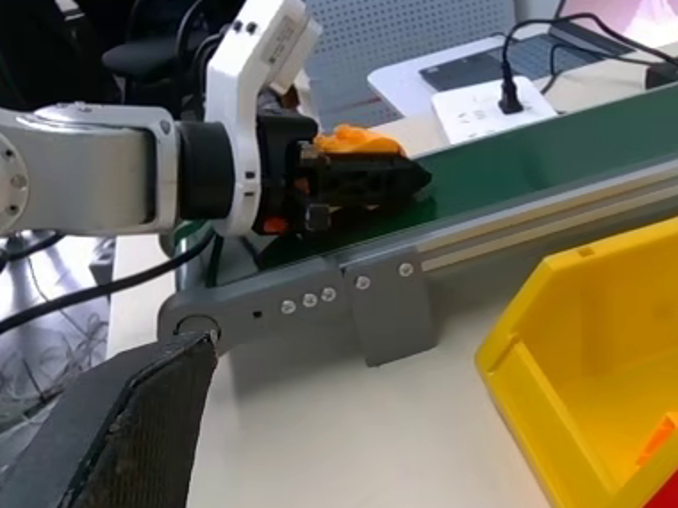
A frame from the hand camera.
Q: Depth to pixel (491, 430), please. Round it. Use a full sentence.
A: In this image, the depth of pixel (491, 430) is roughly 34 cm.
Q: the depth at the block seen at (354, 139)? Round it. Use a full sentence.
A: In this image, the depth of the block seen at (354, 139) is roughly 39 cm.
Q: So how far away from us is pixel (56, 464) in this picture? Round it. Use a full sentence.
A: Pixel (56, 464) is at a depth of 7 cm.
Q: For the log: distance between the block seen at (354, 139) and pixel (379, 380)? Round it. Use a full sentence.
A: The straight-line distance between the block seen at (354, 139) and pixel (379, 380) is 13 cm.
